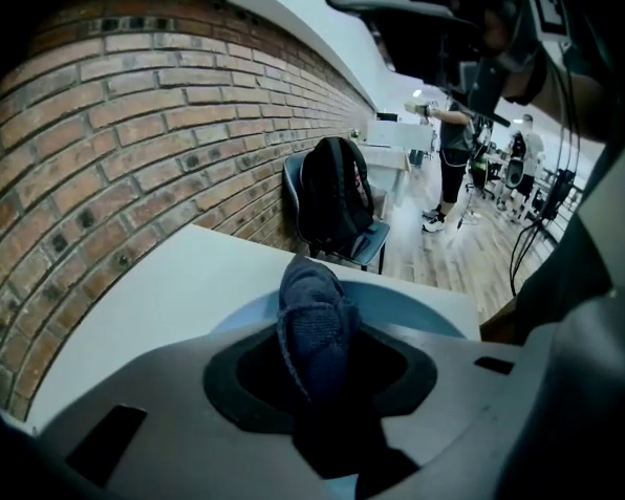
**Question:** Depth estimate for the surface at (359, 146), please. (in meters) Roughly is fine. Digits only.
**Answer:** 1.32

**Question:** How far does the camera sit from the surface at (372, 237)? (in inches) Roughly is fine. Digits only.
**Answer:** 30

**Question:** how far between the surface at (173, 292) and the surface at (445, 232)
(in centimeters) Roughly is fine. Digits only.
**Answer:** 212

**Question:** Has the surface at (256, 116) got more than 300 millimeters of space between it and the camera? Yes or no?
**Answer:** Yes.

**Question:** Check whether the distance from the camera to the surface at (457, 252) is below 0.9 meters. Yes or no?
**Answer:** No.

